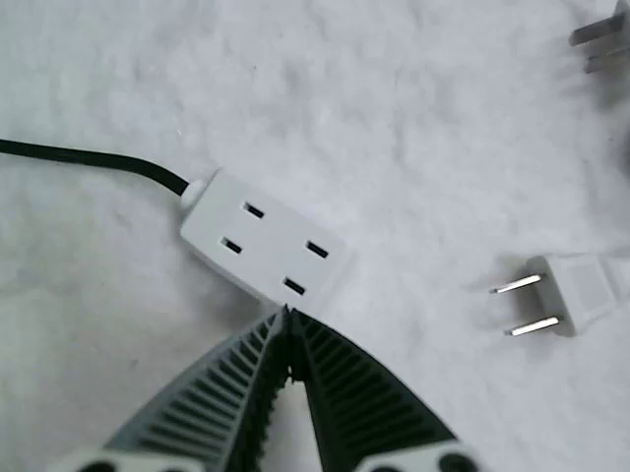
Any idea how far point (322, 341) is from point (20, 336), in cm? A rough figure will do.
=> 11
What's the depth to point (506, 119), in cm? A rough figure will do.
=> 14
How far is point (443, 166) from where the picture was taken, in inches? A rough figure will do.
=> 6
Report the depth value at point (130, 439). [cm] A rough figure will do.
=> 8
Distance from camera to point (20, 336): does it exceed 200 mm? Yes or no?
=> no
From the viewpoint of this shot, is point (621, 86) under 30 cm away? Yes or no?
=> yes
